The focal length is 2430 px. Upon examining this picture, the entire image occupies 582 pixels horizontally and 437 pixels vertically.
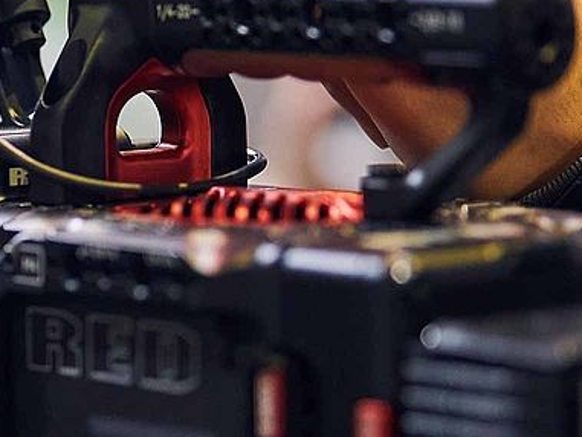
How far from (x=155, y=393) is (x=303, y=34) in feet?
0.44

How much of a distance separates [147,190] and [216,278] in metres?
0.17

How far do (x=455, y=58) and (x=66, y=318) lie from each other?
0.51 ft

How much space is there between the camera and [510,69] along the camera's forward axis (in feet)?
2.61

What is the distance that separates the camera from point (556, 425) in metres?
0.69

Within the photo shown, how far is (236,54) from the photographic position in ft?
2.88

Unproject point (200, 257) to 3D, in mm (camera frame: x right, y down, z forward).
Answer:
(-28, 12, 773)

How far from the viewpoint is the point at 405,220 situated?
82 centimetres

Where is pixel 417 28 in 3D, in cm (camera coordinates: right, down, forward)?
(4, -6, 81)

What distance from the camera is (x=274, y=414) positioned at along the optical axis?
0.76m

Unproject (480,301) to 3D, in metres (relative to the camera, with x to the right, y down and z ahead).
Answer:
(0.06, 0.03, 0.76)

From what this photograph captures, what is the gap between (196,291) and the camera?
2.54ft

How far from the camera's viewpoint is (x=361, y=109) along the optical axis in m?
1.10

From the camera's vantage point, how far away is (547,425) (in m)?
0.69

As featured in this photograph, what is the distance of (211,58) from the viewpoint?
0.90m
